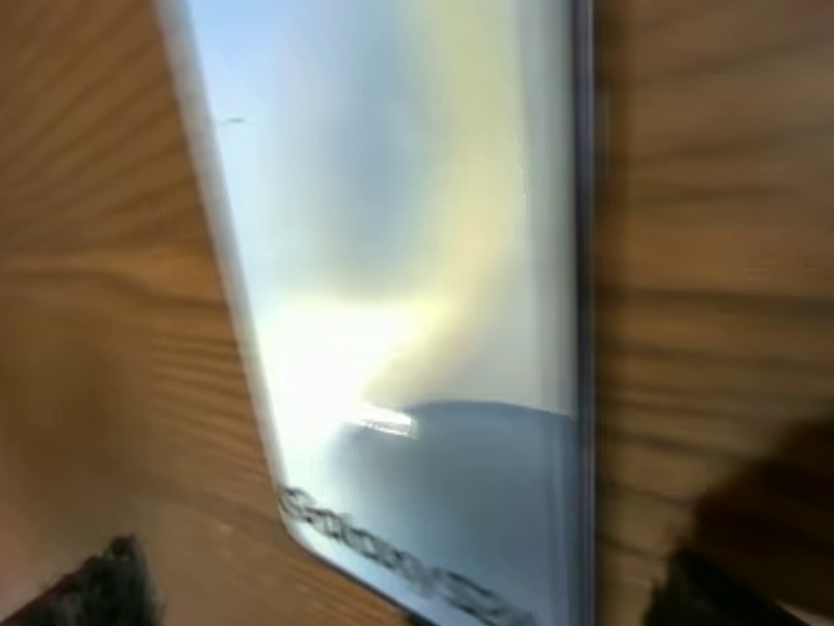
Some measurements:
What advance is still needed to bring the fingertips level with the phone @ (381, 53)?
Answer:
2.6 centimeters ahead.
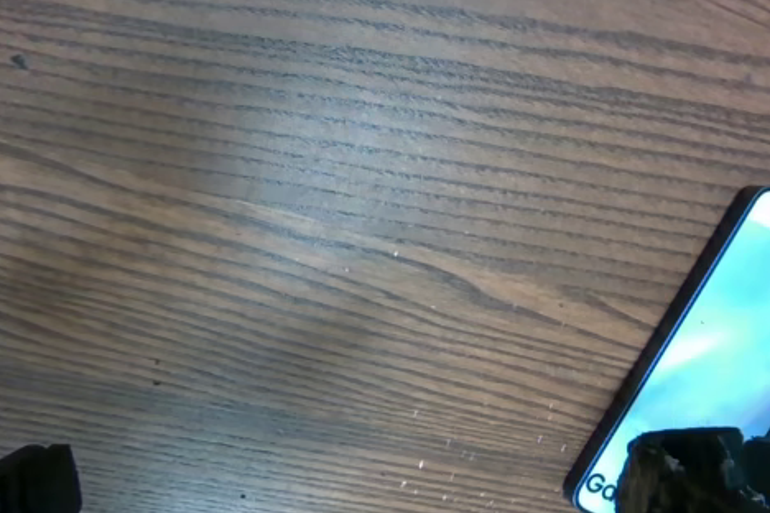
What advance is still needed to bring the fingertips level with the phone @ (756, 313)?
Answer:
12.9 centimeters ahead.
